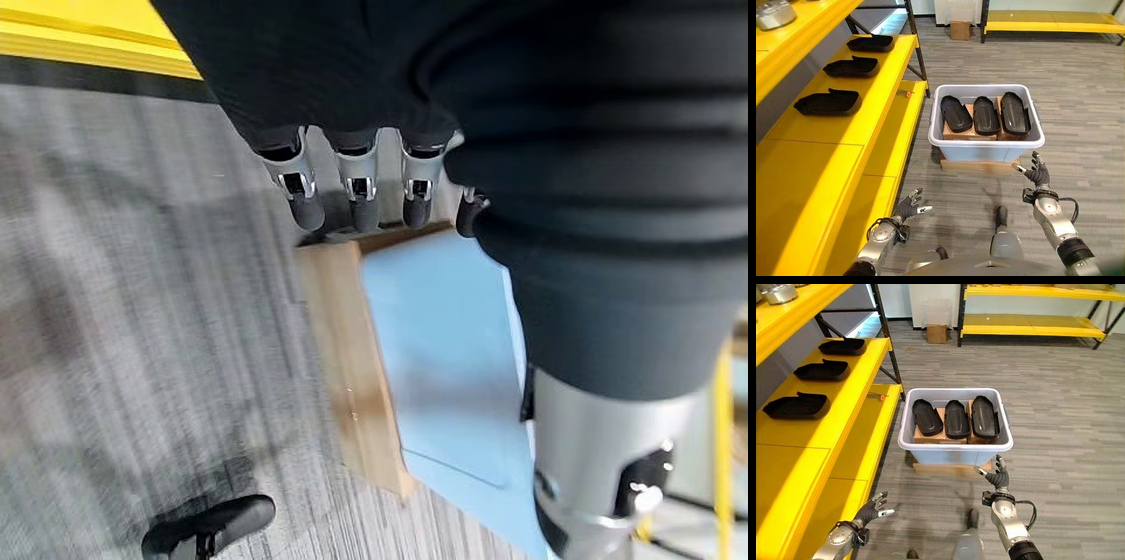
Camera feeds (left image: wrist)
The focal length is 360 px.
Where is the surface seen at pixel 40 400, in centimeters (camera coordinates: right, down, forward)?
(-42.3, 12.4, 45.2)

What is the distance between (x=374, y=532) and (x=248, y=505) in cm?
33.7

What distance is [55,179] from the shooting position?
17.98 inches

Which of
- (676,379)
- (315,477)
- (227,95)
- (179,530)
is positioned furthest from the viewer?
(315,477)

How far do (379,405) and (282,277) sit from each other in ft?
0.90

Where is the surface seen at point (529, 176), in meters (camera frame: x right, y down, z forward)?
(0.022, -0.019, 0.055)

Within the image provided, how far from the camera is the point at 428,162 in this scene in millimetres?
148

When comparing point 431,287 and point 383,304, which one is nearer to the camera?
point 431,287

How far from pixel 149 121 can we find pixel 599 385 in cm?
63.9

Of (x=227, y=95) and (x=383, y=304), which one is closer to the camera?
(x=227, y=95)

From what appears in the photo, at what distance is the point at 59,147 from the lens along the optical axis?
0.46 metres

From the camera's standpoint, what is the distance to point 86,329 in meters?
0.48

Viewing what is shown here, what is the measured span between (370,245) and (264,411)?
1.075 feet

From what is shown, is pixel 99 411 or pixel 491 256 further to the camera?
pixel 99 411

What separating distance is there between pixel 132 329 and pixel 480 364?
1.538 feet

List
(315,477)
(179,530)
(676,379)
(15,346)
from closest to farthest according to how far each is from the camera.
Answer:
(676,379) < (15,346) < (179,530) < (315,477)

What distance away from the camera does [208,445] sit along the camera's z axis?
56.5cm

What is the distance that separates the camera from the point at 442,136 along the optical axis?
0.13 metres

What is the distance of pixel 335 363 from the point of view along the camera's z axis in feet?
2.19

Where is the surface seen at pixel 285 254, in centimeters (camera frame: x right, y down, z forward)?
(-16.6, -8.2, 63.0)

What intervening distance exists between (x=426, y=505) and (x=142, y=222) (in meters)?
0.83

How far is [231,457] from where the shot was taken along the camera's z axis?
0.58m

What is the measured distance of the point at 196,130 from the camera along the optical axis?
1.803 ft
